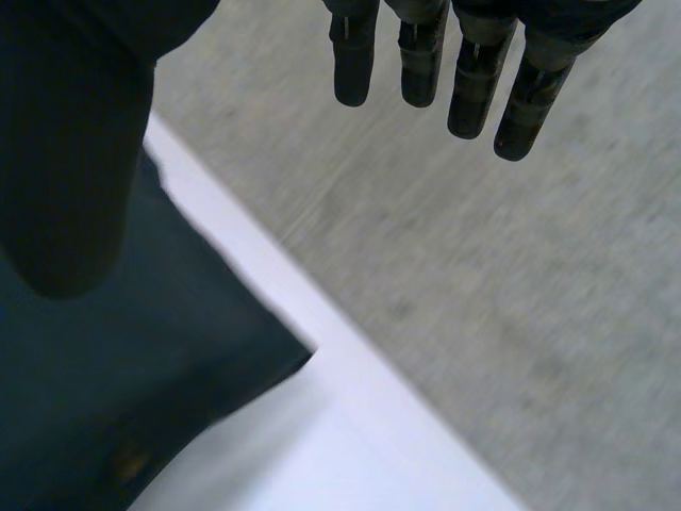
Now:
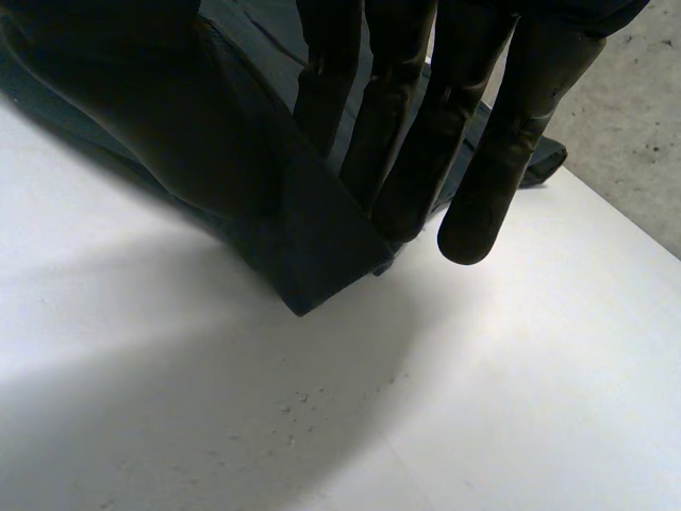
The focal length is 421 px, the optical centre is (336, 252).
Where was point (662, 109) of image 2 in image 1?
[408, 276]
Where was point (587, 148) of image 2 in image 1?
[357, 298]
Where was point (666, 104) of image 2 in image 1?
[410, 273]
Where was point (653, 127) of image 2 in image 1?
[403, 289]
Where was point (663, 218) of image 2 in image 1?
[412, 365]
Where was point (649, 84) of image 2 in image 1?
[399, 254]
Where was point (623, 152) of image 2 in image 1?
[382, 306]
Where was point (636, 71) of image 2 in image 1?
[390, 242]
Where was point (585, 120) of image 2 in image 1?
[355, 274]
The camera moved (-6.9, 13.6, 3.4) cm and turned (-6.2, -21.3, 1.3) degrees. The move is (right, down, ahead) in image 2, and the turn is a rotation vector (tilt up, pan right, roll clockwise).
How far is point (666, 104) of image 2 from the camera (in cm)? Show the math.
In image 1: (410, 273)
Lens distortion: small
With the camera's turn undone = (410, 273) rotated by (6.2, 21.3, -1.3) degrees = (592, 223)
Parallax in y = 223 - 104 = 119 px
Pixels from centre = 223 - 252 = -29 px
Depth = (focal length * move down - pixels from centre * move ahead) / parallax = (421 * 13.6 - (-29) * 3.4) / 119 = (5725.6 - (-98.6)) / 119 = 5824.2 / 119 = 48.9 cm
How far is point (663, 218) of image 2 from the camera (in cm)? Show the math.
In image 1: (412, 365)
Lens distortion: small
With the camera's turn undone = (412, 365) rotated by (6.2, 21.3, -1.3) degrees = (592, 326)
Parallax in y = 326 - 218 = 108 px
Pixels from centre = 326 - 252 = 74 px
Depth = (focal length * move down - pixels from centre * move ahead) / parallax = (421 * 13.6 - 74 * 3.4) / 108 = (5725.6 - 251.6) / 108 = 5474 / 108 = 50.7 cm
